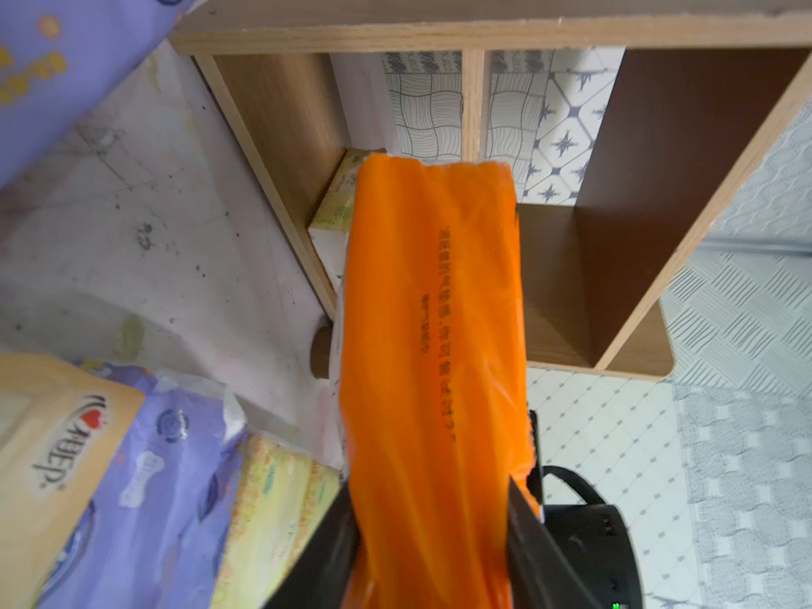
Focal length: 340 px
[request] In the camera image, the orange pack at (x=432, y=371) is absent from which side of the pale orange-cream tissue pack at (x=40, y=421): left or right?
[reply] left
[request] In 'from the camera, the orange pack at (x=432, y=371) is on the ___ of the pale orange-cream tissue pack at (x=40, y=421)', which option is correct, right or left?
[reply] right
